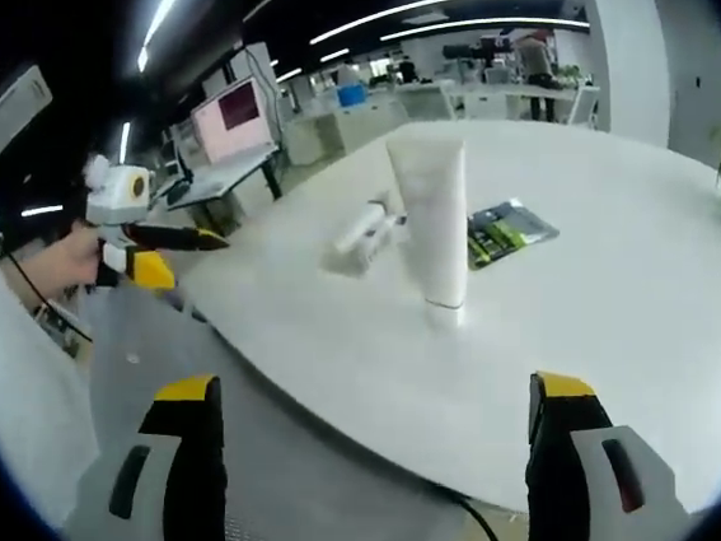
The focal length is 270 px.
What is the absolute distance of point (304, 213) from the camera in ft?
1.977

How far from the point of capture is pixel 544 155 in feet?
1.737

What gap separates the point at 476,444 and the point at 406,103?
2.349m

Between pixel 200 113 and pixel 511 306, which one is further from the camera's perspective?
pixel 200 113

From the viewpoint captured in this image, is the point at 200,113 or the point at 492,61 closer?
the point at 200,113

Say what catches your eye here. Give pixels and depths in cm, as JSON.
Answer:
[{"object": "tube", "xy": [432, 223], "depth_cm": 19.7}, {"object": "packet", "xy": [506, 232], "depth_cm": 34.6}]

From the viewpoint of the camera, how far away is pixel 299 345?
30.7 cm

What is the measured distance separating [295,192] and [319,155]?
337.8 centimetres

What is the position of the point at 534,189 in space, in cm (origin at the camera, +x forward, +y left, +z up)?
(42.1, -33.2, 15.5)

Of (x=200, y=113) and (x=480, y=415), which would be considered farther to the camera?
(x=200, y=113)

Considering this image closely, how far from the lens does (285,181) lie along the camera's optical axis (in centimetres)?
359.5

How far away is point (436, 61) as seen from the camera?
404.1 cm

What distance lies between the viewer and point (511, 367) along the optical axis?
0.209m

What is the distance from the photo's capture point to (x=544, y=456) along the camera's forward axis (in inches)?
1.96

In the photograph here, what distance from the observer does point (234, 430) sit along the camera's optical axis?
238mm

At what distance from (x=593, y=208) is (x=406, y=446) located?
46.9 centimetres

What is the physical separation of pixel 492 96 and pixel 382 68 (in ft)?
12.871

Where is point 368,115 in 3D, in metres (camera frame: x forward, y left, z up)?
(2.554, -0.065, 1.663)
